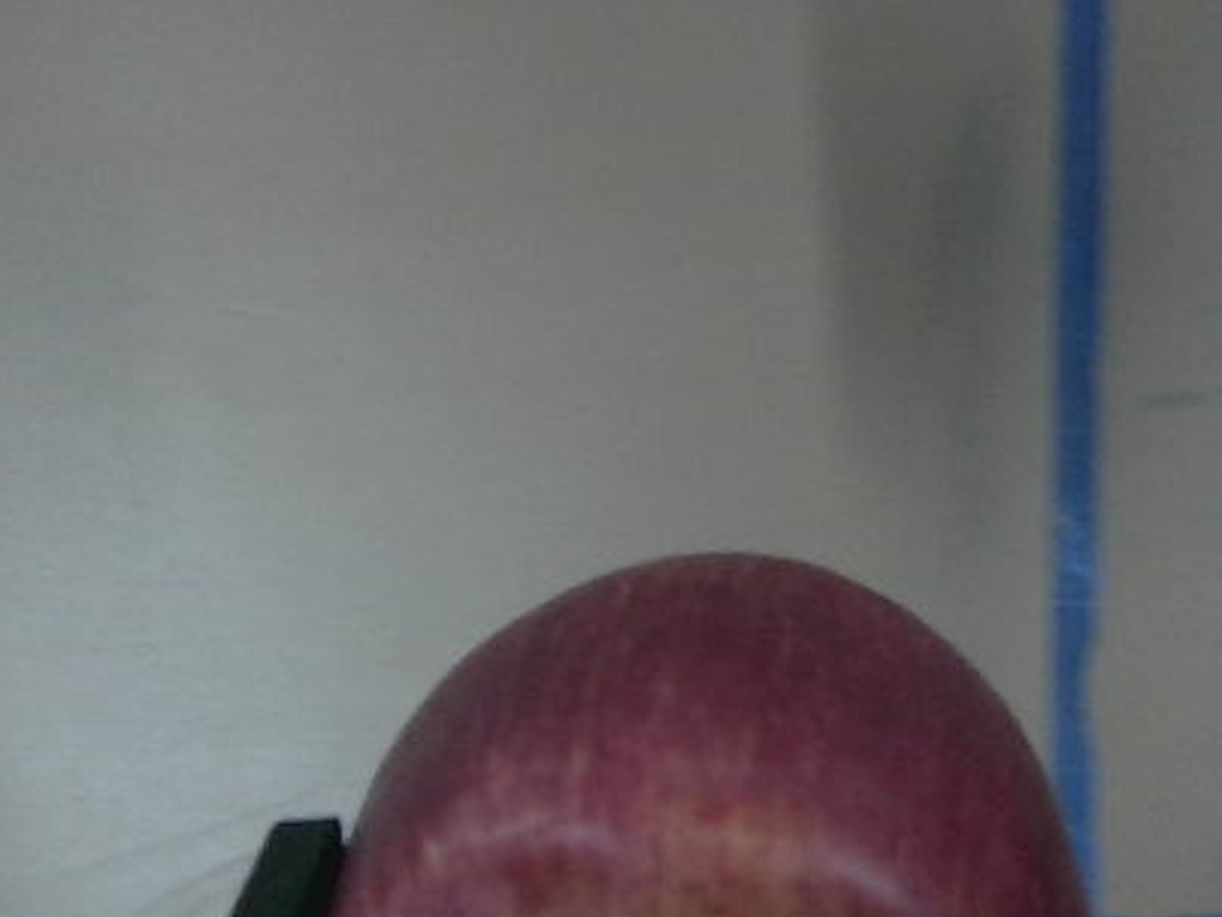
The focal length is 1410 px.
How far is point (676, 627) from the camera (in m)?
0.154
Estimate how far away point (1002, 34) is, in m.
0.296
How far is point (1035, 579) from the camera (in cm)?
31.0
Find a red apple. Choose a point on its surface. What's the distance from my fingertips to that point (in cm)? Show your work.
Where the fingertips would meet: at (702, 864), depth ≈ 16.0 cm
Red apple: at (709, 827), depth ≈ 13.4 cm
Ahead = object depth − fingertip depth = 13.4 − 16.0 = -2.6 cm
Right of the fingertips ≈ -0.1 cm
Down from the fingertips ≈ -1.3 cm
Total distance = √(ahead² + right² + down²) = √((-2.6)² + (-0.1)² + (-1.3)²) = 2.9 cm
